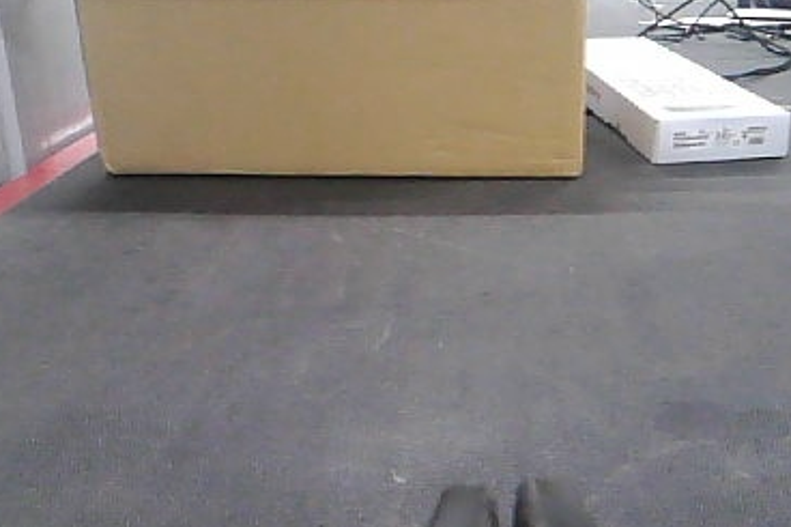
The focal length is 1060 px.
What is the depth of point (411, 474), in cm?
49.3
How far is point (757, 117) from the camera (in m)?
1.049
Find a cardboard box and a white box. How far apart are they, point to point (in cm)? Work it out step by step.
Cardboard box: pixel (269, 35), depth ≈ 94.3 cm
White box: pixel (671, 108), depth ≈ 108.1 cm
Offset across the image ≈ 38.0 cm
Depth offset = 108.1 − 94.3 = 13.8 cm
Distance = √(offset across the image² + depth offset²) = √(38.0² + 13.8²) = 40.4 cm
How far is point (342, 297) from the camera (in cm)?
71.0
